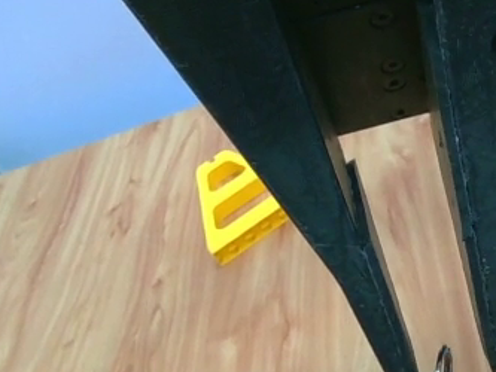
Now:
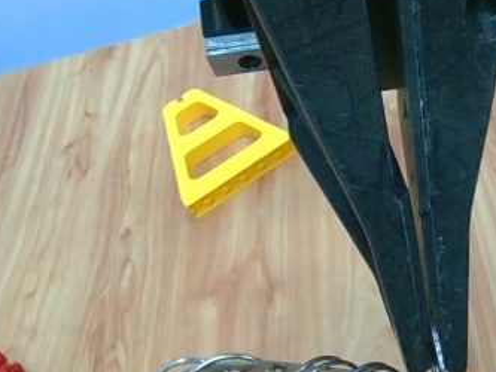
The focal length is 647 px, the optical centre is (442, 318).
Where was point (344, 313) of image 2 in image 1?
[355, 344]
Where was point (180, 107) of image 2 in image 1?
[212, 167]
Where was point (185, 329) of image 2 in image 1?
[206, 367]
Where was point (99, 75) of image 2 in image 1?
[144, 146]
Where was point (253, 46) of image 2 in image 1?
moved
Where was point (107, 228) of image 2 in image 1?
[142, 279]
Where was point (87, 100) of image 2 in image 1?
[132, 168]
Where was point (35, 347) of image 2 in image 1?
out of view
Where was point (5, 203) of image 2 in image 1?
[54, 263]
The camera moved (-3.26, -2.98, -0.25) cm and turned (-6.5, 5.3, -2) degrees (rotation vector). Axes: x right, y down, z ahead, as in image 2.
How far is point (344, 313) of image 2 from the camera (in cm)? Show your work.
Same point in image 1: (355, 344)
Lens distortion: small
Without the rotation = (355, 344) rotated by (6.5, -5.3, 2) degrees = (293, 266)
Disparity in x = 293 − 344 = -51 px
Pixels from centre = 293 − 442 = -149 px
Depth = (focal length × move right − pixels from centre × move ahead) / disparity = (647 × (-3.26) − (-149) × (-0.25)) / (-51) = (-2109.22 − 37.25) / (-51) = -2146.47 / (-51) = 42.1 cm
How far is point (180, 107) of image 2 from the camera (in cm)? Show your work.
Same point in image 1: (212, 167)
Lens distortion: small
Without the rotation = (212, 167) rotated by (6.5, -5.3, 2) degrees = (140, 70)
Disparity in x = 140 − 180 = -40 px
Pixels from centre = 140 − 442 = -302 px
Depth = (focal length × move right − pixels from centre × move ahead) / disparity = (647 × (-3.26) − (-302) × (-0.25)) / (-40) = (-2109.22 − 75.5) / (-40) = -2184.72 / (-40) = 54.6 cm
